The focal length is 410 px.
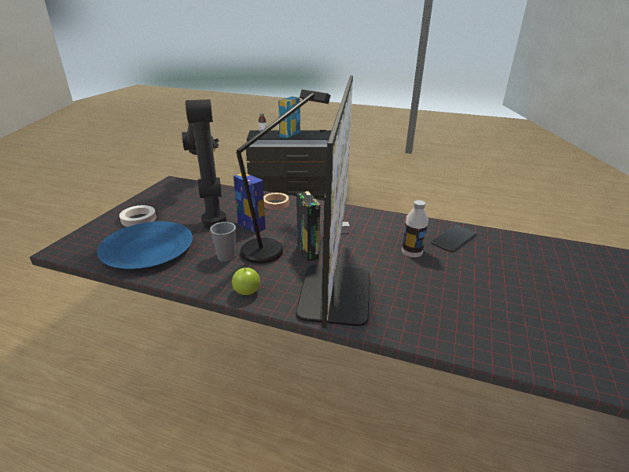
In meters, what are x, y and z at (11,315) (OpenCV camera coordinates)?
(-1.396, 0.364, 1.882)

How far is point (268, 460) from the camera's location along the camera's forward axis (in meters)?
1.309

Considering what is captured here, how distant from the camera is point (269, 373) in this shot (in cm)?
161.0

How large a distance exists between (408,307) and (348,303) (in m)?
0.146

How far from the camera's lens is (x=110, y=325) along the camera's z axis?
6.008 feet

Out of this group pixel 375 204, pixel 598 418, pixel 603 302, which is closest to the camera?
pixel 603 302

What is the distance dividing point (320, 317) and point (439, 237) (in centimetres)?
52.6

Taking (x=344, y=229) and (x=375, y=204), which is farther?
(x=375, y=204)

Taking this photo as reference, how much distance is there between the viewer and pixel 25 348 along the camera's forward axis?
5.596ft

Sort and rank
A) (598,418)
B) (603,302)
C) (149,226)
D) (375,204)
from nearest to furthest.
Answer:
(603,302) < (149,226) < (598,418) < (375,204)

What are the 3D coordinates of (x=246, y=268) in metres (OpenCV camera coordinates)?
(-0.169, 0.081, 1.016)

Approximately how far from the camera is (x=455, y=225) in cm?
132.9

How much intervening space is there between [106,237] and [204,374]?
0.671 metres

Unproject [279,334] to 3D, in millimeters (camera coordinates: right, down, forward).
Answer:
(-153, 433, 1792)

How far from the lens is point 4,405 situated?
1.472 m

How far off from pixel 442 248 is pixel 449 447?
0.680 metres

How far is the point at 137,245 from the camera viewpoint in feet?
3.970

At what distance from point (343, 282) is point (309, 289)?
3.63 inches

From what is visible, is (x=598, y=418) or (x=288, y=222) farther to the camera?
(x=598, y=418)

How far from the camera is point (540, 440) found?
1.380 m

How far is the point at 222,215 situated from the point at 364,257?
47.8cm

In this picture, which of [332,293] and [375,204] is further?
[375,204]

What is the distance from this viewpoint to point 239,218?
131.7cm
